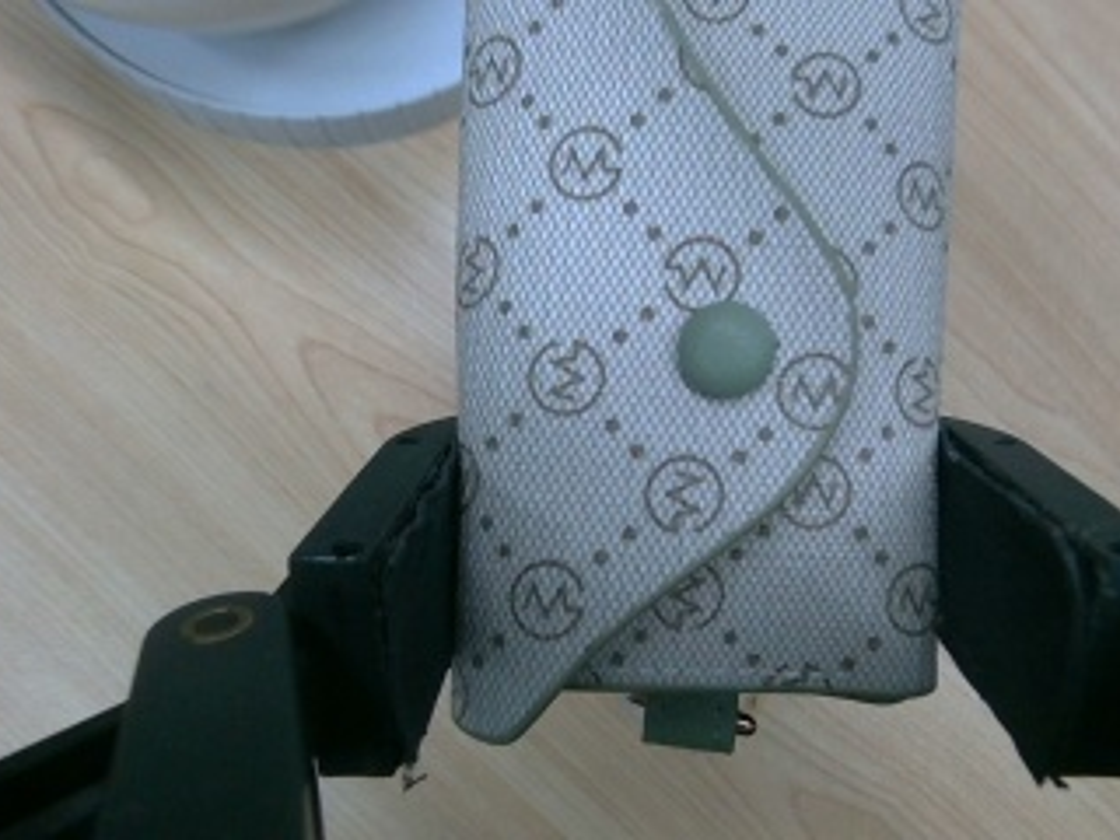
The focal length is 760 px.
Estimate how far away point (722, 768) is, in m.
0.20
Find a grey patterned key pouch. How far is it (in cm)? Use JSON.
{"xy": [708, 138], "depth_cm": 8.2}
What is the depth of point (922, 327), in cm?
8.5
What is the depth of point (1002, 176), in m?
0.23
